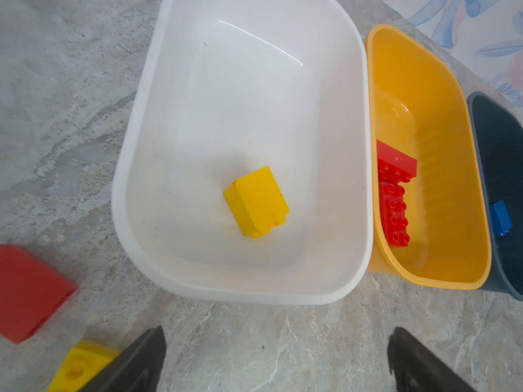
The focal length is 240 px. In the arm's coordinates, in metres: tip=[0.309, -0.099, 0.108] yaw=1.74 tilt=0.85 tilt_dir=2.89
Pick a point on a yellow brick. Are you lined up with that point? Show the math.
Yellow brick: at (258, 201)
Spot straight below the gripper: (218, 312)
Gap right in the image ≈ 0.017 m
Gap up in the image ≈ 0.073 m
Image right, in the arm's axes = (cos(yaw), sin(yaw)) = (cos(1.74), sin(1.74)) = (-0.168, 0.986)
Image up, in the arm's axes = (-sin(yaw), cos(yaw)) = (-0.986, -0.168)
Move = gap right * image right + gap up * image up = 0.017 * (-0.168, 0.986) + 0.073 * (-0.986, -0.168) = (-0.075, 0.004) m
New position = tip + move = (0.309, -0.099) + (-0.075, 0.004) = (0.234, -0.095) m
Length of the move = sqrt((-0.075)^2 + 0.004^2) = 0.075 m
Lined up (within 0.02 m)? 0.075 >= 0.02, so no
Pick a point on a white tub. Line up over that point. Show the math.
White tub: at (254, 60)
Spot straight below the gripper: (218, 312)
Gap right in the image ≈ 0.019 m
Gap up in the image ≈ 0.218 m
Image right, in the arm's axes = (cos(yaw), sin(yaw)) = (cos(1.74), sin(1.74)) = (-0.168, 0.986)
Image up, in the arm's axes = (-sin(yaw), cos(yaw)) = (-0.986, -0.168)
Move = gap right * image right + gap up * image up = 0.019 * (-0.168, 0.986) + 0.218 * (-0.986, -0.168) = (-0.218, -0.018) m
New position = tip + move = (0.309, -0.099) + (-0.218, -0.018) = (0.091, -0.117) m
Length of the move = sqrt((-0.218)^2 + (-0.018)^2) = 0.219 m
Already lined up (within 0.02 m)? 0.219 >= 0.02, so no
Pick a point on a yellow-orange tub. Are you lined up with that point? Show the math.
Yellow-orange tub: at (450, 140)
Spot straight below the gripper: (218, 312)
Gap right in the image ≈ 0.262 m
Gap up in the image ≈ 0.173 m
Image right, in the arm's axes = (cos(yaw), sin(yaw)) = (cos(1.74), sin(1.74)) = (-0.168, 0.986)
Image up, in the arm's axes = (-sin(yaw), cos(yaw)) = (-0.986, -0.168)
Move = gap right * image right + gap up * image up = 0.262 * (-0.168, 0.986) + 0.173 * (-0.986, -0.168) = (-0.215, 0.229) m
New position = tip + move = (0.309, -0.099) + (-0.215, 0.229) = (0.094, 0.130) m
Length of the move = sqrt((-0.215)^2 + 0.229^2) = 0.314 m
Lined up (within 0.02 m)? 0.314 >= 0.02, so no
